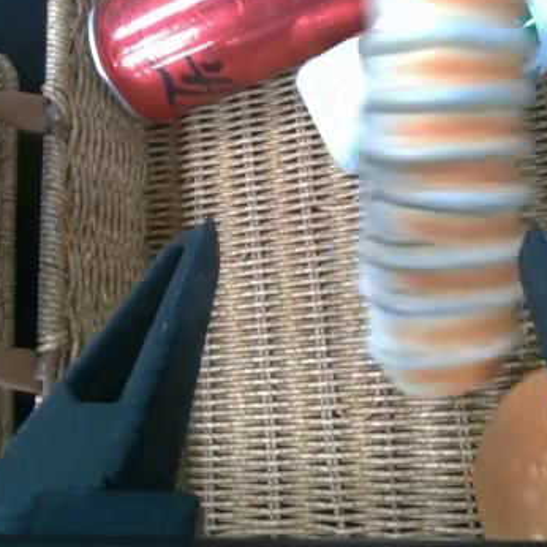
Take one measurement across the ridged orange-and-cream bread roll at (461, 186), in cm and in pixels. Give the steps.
Physical size ≈ 6.0 cm
Edges: (362, 185), (531, 188)
Apparent size = √((531 − 362)² + (188 − 185)²) = 169 px
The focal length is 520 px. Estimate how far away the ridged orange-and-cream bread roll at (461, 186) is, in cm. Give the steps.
Depth = focal length × physical size / apparent size = 520 × 6.0 / 169 = 18.5 cm
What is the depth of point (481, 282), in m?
0.182
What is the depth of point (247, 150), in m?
0.265
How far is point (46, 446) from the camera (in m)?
0.073
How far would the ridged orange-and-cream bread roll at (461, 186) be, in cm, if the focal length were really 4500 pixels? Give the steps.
Depth = focal length × physical size / apparent size = 4500 × 6.0 / 169 = 159.8 cm
